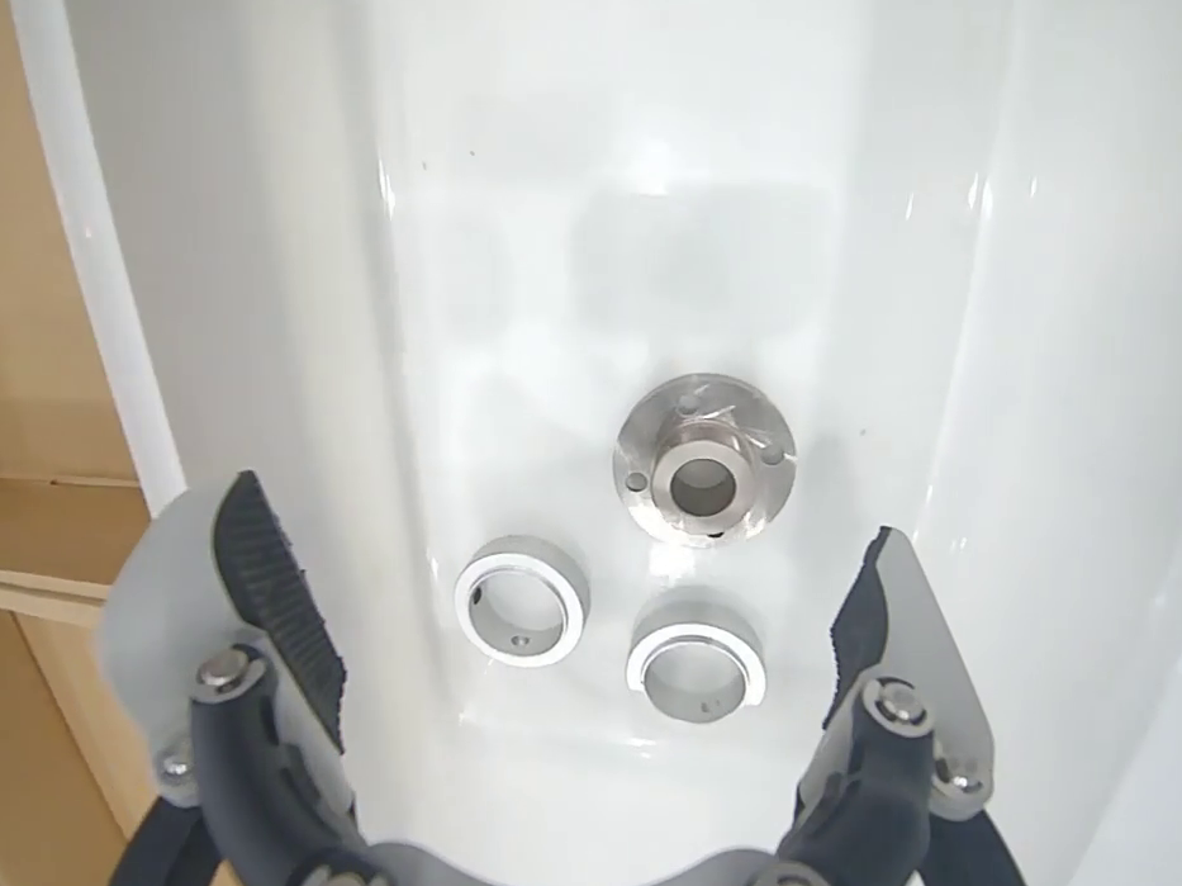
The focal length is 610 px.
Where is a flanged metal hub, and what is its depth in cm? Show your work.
Location: (705, 473)
Edge pixels: (613, 460), (794, 460)
Apparent size = 794 - 613 = 181 px
Physical size ≈ 5.5 cm
Depth = focal length * physical size / apparent size = 610 * 5.5 / 181 = 18.5 cm
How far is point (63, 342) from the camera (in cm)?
23.3
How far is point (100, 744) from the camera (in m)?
0.340
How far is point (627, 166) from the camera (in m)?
0.168
